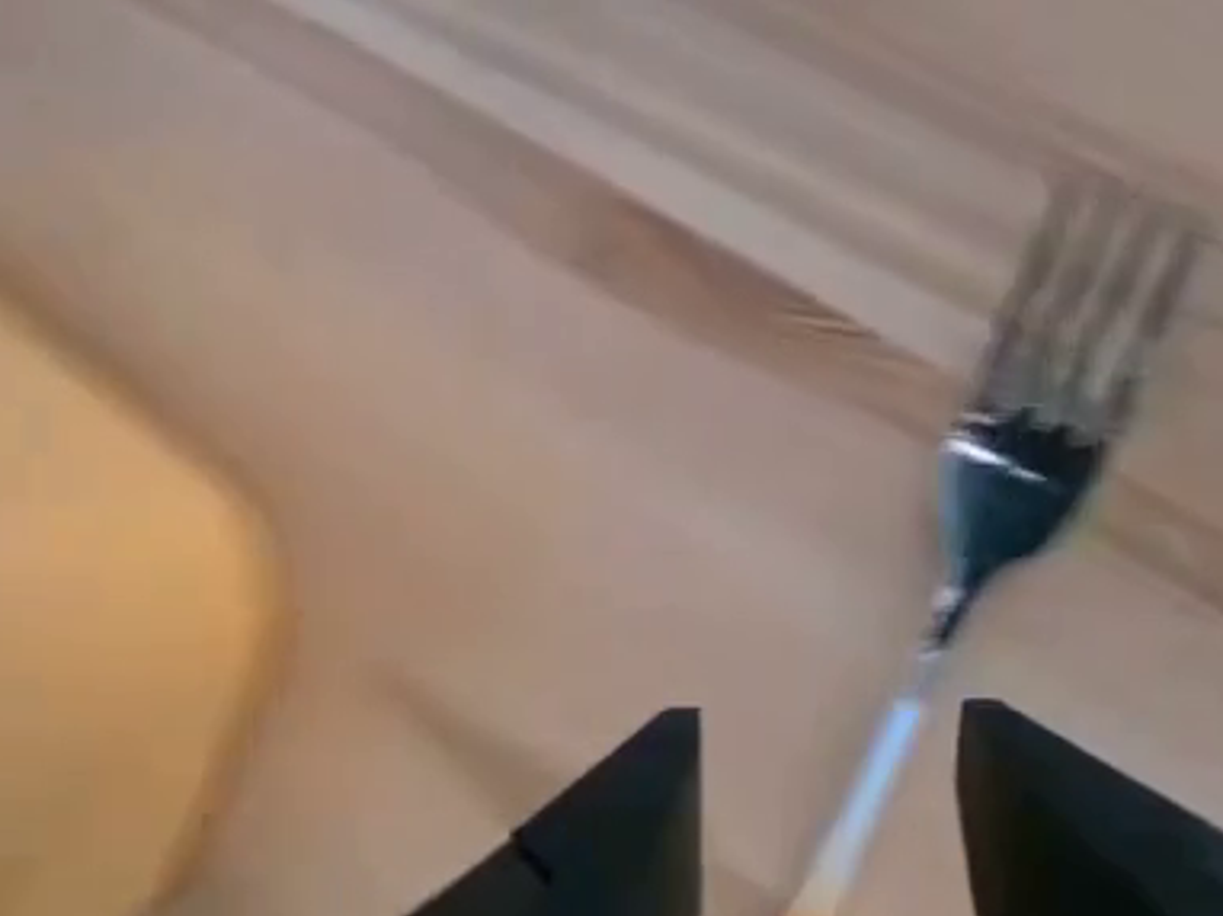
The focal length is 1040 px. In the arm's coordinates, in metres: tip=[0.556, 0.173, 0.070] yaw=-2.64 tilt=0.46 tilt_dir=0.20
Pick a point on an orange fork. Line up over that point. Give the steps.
Orange fork: pixel (1016, 488)
Where the gripper would land: (972, 607)
Gap right in the image ≈ 0.005 m
Gap up in the image ≈ 0.020 m
Image right, in the arm's axes = (cos(yaw), sin(yaw)) = (cos(-2.64), sin(-2.64)) = (-0.877, -0.481)
Image up, in the arm's axes = (-sin(yaw), cos(yaw)) = (0.481, -0.877)
Move = gap right × image right + gap up × image up = 0.005 × (-0.877, -0.481) + 0.020 × (0.481, -0.877) = (0.005, -0.020) m
Goal = tip + move = (0.556, 0.173) + (0.005, -0.020) = (0.561, 0.153) m
Length of the move = √(0.005² + (-0.020)²) = 0.021 m
Lined up already (within 0.02 m)? 0.021 ≥ 0.02, so no
